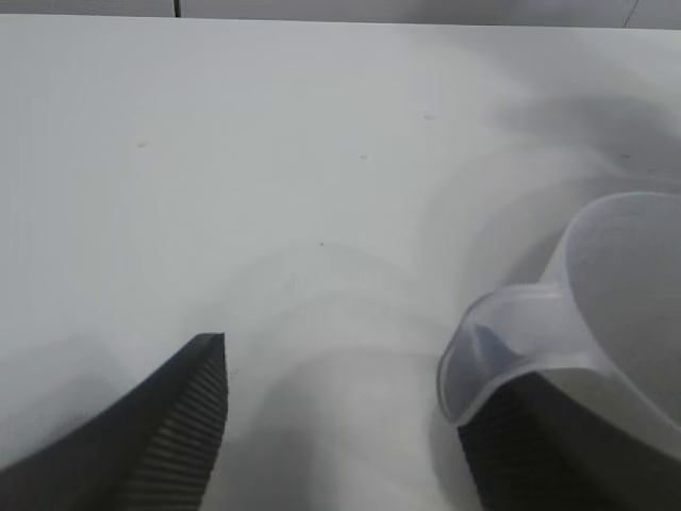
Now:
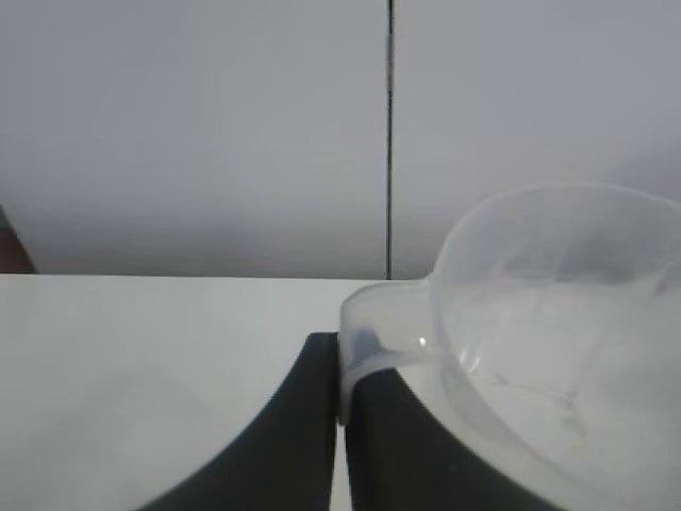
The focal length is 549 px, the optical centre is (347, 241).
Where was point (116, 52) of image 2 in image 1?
out of view
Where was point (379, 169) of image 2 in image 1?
out of view
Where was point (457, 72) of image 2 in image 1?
out of view
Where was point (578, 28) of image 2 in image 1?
out of view
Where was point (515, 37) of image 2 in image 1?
out of view
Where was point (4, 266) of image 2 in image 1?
out of view
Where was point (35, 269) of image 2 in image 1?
out of view
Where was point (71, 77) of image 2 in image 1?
out of view
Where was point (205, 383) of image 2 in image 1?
out of view
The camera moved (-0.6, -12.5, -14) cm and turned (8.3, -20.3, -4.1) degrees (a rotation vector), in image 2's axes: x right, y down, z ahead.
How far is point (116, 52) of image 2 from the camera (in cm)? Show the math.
Same point in image 1: out of view, so can't triangulate
Depth ≈ 46.3 cm
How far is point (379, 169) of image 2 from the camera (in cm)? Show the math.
Same point in image 1: out of view, so can't triangulate
Depth ≈ 51.1 cm
